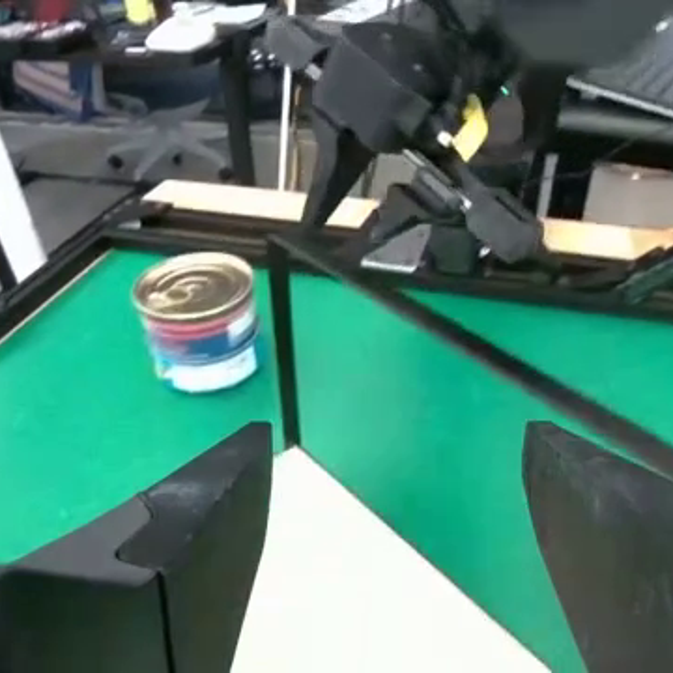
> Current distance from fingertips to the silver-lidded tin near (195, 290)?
0.344 metres.
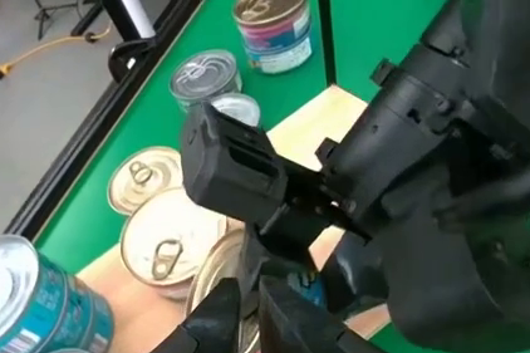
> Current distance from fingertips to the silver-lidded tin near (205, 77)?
0.441 metres.
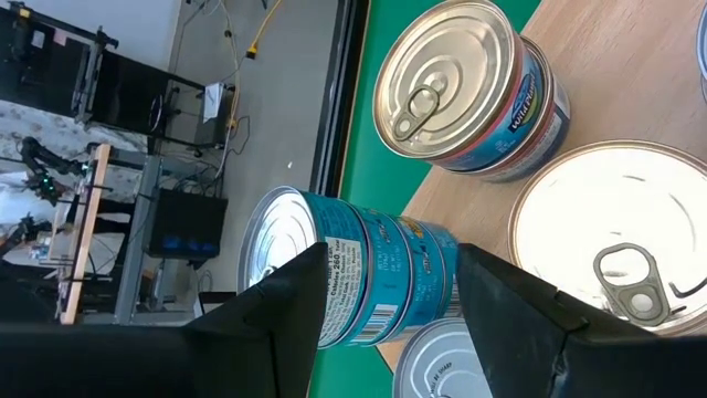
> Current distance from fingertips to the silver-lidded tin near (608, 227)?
0.108 metres.
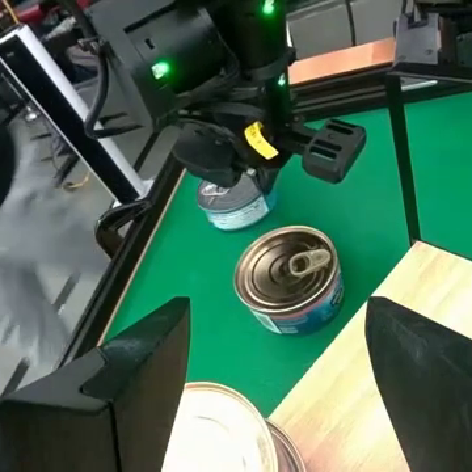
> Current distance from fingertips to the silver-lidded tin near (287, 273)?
0.220 metres.
